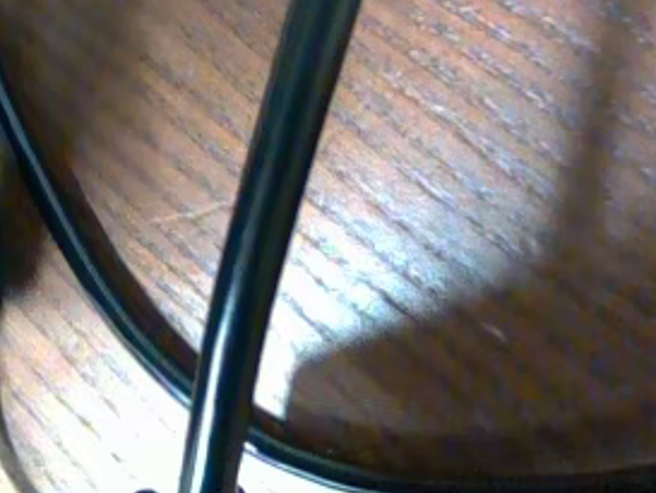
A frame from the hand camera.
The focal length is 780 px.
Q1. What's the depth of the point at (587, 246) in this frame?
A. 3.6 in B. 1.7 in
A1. A. 3.6 in

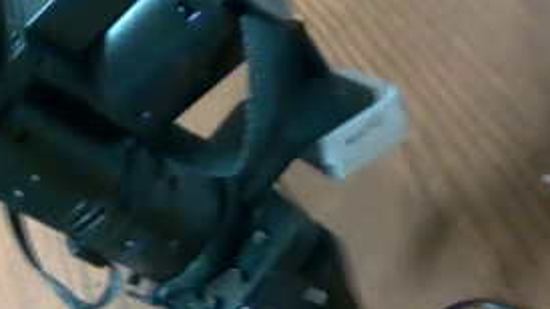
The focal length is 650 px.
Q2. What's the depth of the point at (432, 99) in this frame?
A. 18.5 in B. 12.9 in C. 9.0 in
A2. A. 18.5 in

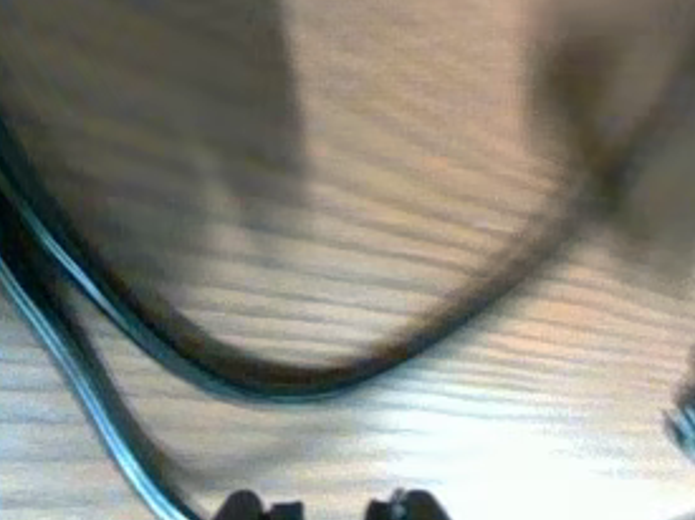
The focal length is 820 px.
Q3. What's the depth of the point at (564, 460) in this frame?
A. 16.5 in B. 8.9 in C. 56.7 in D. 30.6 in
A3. B. 8.9 in

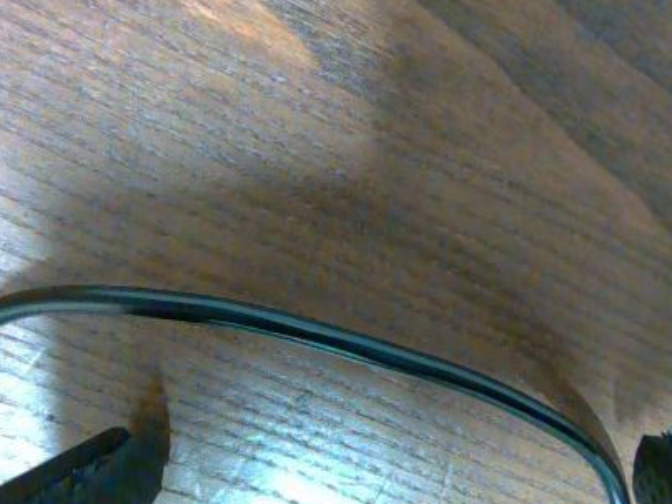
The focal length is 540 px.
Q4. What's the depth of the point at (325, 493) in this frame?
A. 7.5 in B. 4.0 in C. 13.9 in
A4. B. 4.0 in

